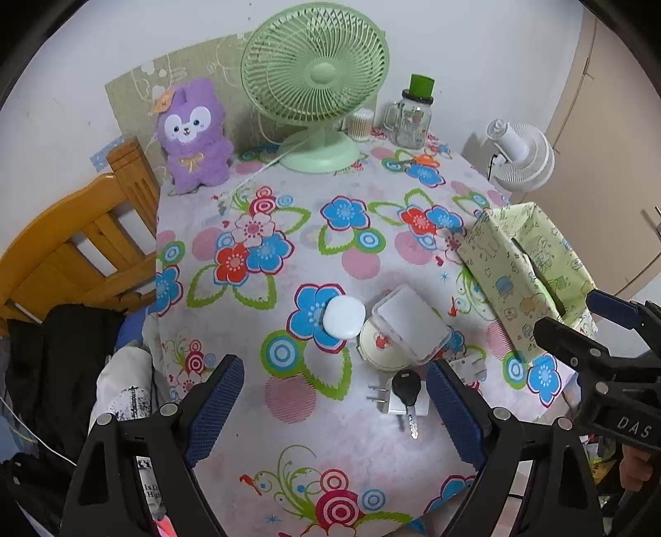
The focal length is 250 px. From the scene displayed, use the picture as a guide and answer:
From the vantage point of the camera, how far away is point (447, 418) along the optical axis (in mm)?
82

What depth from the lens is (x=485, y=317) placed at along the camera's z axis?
0.31 meters

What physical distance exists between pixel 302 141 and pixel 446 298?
1.308ft

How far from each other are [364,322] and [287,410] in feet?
0.45

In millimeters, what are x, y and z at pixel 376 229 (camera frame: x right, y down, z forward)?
(67, -90, 381)

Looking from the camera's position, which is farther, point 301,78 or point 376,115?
point 376,115

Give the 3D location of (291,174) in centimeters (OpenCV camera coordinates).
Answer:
(-7.9, -21.9, 44.8)

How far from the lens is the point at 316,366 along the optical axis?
0.911 feet

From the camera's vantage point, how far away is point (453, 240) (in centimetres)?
38.0

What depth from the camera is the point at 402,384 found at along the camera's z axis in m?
0.24

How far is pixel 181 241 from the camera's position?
0.36m

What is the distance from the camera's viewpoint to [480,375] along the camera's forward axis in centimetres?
22.3

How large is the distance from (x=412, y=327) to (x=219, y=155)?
0.43 m

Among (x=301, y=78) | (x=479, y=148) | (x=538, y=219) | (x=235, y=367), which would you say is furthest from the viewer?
(x=479, y=148)

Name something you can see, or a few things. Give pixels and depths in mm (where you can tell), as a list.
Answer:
- white round case [344, 317]: 290 mm
- clear plastic box [411, 324]
- cream round tin [378, 351]: 280 mm
- white plug adapter [386, 402]: 245 mm
- black-headed key [407, 397]: 234 mm

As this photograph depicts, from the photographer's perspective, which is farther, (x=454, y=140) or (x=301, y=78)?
(x=454, y=140)

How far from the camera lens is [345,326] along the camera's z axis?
286mm

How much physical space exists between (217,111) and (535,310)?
58.4cm
